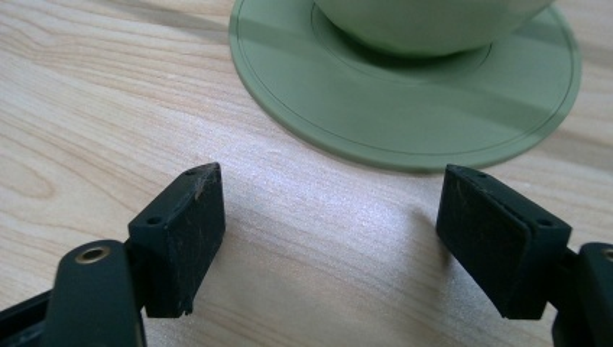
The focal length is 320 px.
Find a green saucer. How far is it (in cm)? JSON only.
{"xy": [405, 114], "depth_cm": 12.2}
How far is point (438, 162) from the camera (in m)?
0.112
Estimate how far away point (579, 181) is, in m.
0.114
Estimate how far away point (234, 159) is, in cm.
11.6
